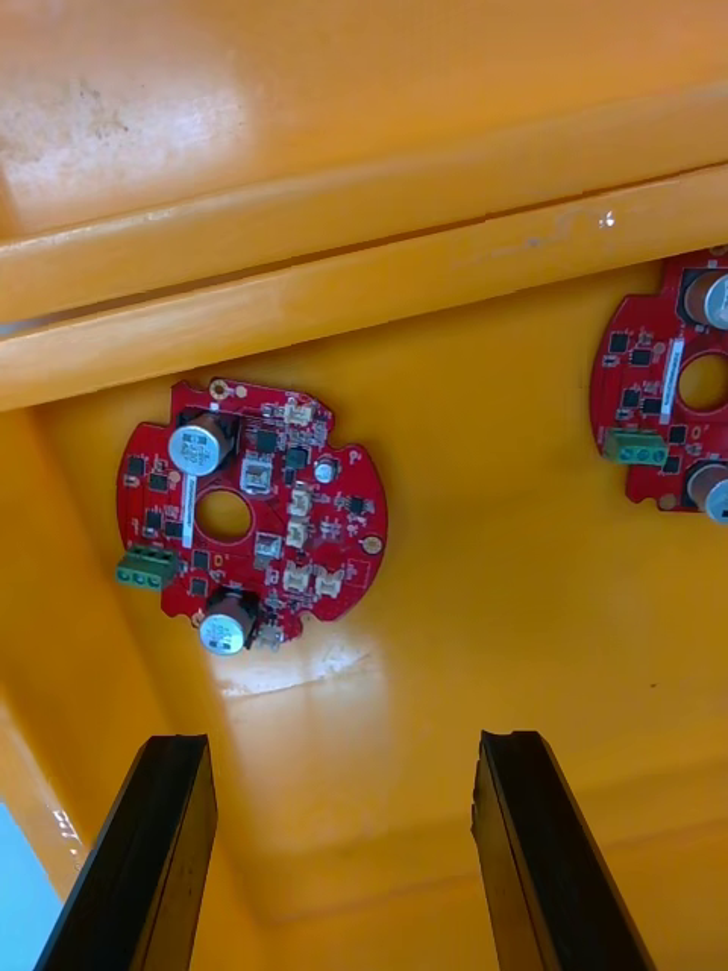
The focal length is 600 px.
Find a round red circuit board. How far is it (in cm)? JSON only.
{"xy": [299, 540], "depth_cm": 19.0}
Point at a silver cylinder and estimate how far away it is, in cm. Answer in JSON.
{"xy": [200, 446], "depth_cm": 17.3}
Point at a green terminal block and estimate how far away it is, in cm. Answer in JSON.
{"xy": [621, 446], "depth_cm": 18.9}
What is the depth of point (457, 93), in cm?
16.6
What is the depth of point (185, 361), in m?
0.124
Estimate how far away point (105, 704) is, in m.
0.194
